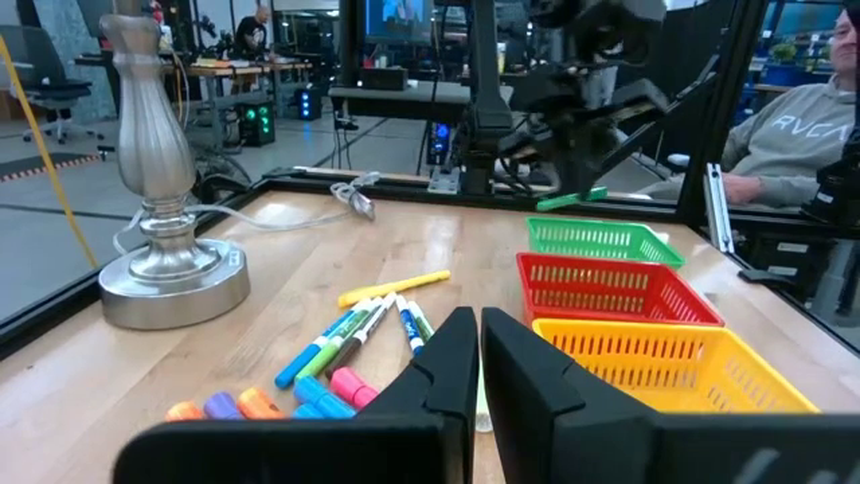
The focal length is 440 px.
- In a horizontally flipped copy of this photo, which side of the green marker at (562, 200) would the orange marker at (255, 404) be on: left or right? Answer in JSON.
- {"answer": "right"}
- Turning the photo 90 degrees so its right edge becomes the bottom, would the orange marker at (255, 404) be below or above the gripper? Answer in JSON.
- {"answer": "above"}
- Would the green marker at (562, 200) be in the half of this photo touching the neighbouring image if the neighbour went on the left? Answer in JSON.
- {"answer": "no"}
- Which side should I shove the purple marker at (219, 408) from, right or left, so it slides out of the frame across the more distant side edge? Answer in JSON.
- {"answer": "left"}
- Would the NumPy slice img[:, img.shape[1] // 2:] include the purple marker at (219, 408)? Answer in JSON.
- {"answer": "no"}
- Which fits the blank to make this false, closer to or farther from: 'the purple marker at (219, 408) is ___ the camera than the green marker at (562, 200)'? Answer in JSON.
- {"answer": "farther from"}
